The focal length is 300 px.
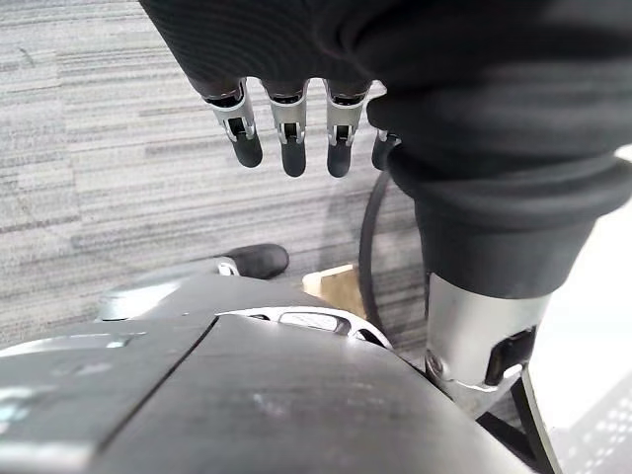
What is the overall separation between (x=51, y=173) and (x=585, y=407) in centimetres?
75.7

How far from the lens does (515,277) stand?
0.062m

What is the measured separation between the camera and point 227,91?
0.386 feet

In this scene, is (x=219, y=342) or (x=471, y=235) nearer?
(x=471, y=235)

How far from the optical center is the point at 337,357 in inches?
3.70

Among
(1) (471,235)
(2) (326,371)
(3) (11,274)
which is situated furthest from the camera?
(3) (11,274)

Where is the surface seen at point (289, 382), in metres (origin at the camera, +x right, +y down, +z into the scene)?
(-0.009, 0.036, 0.079)

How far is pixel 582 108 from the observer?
44 millimetres

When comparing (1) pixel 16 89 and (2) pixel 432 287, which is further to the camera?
(1) pixel 16 89

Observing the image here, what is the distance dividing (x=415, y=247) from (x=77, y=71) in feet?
2.269

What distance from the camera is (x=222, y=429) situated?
0.062m

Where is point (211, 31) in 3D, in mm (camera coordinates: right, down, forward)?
(-29, -55, 77)

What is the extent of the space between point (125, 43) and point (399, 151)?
0.689 m

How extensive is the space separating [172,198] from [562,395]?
0.581 metres

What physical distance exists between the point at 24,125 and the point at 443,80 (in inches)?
28.23

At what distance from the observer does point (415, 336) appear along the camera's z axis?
0.588 m

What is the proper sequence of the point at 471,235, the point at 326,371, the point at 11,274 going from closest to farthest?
the point at 471,235 → the point at 326,371 → the point at 11,274

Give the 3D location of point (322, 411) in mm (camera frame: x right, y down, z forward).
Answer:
(0, 37, 68)

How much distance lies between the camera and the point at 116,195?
51.9 cm

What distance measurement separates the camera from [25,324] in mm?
486

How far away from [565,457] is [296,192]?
496mm

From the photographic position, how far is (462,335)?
0.076m

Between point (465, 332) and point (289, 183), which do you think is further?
point (289, 183)
